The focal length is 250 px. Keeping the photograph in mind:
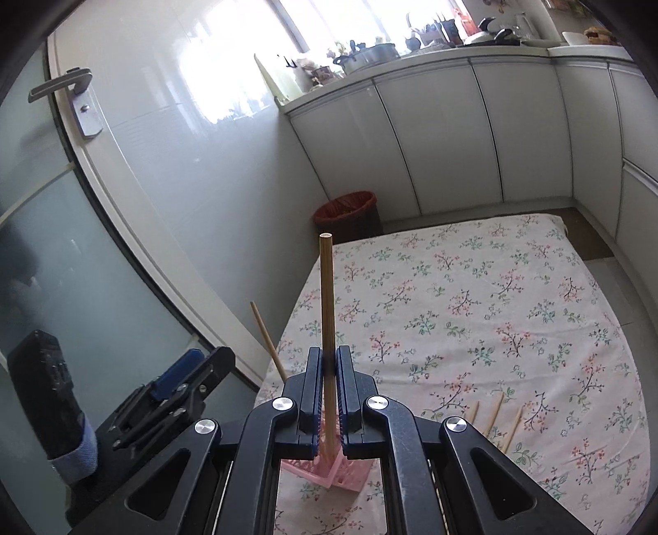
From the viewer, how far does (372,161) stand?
0.96 m

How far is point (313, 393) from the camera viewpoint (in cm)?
8.3

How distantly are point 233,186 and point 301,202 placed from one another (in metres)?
0.34

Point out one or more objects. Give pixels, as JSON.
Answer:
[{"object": "basket", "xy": [329, 469]}, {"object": "glass door", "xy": [61, 246]}, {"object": "standing chopstick", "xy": [267, 341]}]

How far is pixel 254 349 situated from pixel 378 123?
91.3cm

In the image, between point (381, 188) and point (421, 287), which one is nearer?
point (421, 287)

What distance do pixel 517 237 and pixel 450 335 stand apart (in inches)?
10.67

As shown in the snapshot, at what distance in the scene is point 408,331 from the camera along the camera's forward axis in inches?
14.92

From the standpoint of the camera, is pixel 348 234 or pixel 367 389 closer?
pixel 367 389

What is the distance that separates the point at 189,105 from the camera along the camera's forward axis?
482 mm

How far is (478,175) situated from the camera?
0.84m

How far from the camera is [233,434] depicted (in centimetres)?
6.7

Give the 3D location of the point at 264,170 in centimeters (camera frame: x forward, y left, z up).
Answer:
(76.1, 21.9, 39.6)

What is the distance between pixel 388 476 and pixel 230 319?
0.45 meters

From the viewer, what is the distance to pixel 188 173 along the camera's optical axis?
502 mm

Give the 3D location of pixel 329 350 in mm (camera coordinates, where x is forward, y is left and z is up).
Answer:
(114, 0, -28)

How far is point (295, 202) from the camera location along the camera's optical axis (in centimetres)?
90.4
